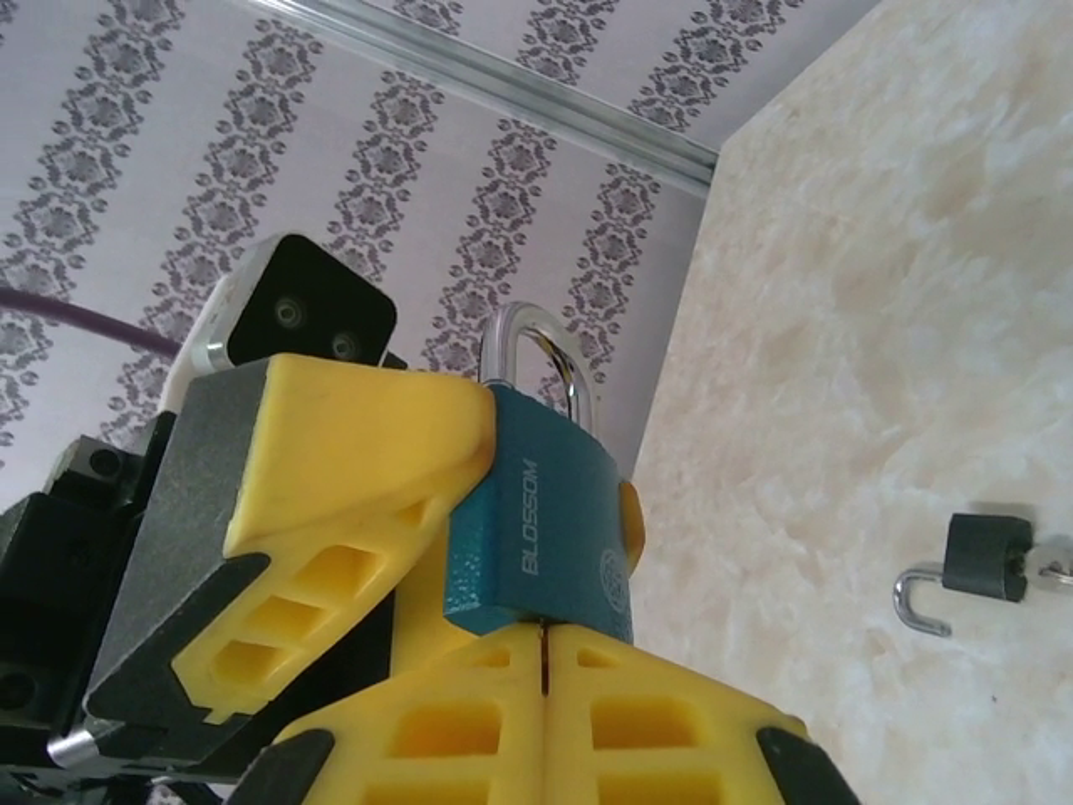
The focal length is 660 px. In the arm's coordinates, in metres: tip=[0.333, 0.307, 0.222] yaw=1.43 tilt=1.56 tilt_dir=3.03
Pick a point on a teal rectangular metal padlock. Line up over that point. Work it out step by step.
Teal rectangular metal padlock: pixel (539, 545)
Spot straight below the gripper: (541, 658)
Offset right in the picture ≈ 0.014 m
Offset up in the picture ≈ 0.006 m
Picture right, in the arm's axes = (cos(yaw), sin(yaw)) = (cos(1.43), sin(1.43)) = (0.140, 0.990)
Picture up, in the arm's axes = (-sin(yaw), cos(yaw)) = (-0.990, 0.140)
Move = offset right × picture right + offset up × picture up = 0.014 × (0.140, 0.990) + 0.006 × (-0.990, 0.140) = (-0.004, 0.015) m
Goal = tip + move = (0.333, 0.307) + (-0.004, 0.015) = (0.329, 0.322) m
Length of the move = √((-0.004)² + 0.015²) = 0.016 m
Lined up already (within 0.02 m)? 0.016 < 0.02, so yes
